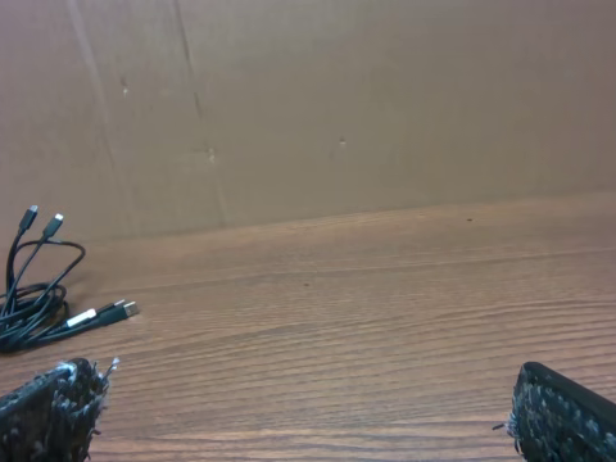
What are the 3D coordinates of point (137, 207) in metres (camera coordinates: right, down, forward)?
(-0.261, -0.037, 0.643)

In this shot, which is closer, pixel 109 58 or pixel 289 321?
pixel 289 321

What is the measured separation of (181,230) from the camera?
654 millimetres

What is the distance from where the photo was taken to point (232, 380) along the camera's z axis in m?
0.35

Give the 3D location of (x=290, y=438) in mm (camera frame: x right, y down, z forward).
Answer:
(-12, 147, 294)

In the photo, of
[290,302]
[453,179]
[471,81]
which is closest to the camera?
[290,302]

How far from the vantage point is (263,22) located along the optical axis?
1.730 feet

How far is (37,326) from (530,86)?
0.65 m

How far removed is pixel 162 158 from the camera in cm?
60.9

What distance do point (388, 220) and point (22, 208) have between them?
0.57 metres

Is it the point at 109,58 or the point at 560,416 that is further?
the point at 109,58

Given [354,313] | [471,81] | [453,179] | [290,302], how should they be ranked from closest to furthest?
[354,313] < [290,302] < [471,81] < [453,179]

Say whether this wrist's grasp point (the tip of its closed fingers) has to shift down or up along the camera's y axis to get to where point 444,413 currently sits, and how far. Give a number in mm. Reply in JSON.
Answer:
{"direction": "down", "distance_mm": 96}

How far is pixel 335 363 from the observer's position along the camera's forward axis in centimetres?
35.4

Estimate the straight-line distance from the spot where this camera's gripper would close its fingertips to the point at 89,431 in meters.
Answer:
0.05

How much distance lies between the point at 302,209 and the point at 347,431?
379 mm

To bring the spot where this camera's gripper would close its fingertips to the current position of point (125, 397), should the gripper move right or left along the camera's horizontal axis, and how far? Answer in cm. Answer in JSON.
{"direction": "left", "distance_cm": 15.5}

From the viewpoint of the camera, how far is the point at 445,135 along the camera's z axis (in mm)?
571

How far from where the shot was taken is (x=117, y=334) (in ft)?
1.42

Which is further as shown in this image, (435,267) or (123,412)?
(435,267)

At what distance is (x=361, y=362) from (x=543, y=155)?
1.380 ft

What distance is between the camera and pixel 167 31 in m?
0.54

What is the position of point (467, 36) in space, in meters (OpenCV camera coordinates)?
(0.202, -0.245, 0.518)

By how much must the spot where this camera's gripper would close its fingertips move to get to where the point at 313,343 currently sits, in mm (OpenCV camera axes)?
(5, 68, 286)

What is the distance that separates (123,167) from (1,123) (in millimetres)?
181

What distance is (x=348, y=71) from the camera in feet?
1.79

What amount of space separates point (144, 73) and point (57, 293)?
0.31 m
